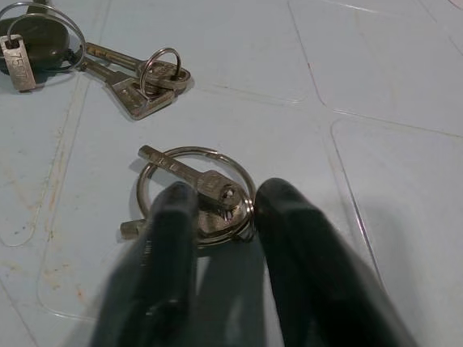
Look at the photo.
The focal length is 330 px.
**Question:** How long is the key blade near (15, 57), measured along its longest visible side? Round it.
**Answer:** The object referred to as the key blade near (15, 57) is roughly 2 centimetres long.

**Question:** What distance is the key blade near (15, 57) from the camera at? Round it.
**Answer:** The z-distance from the camera to the key blade near (15, 57) is 13 centimetres.

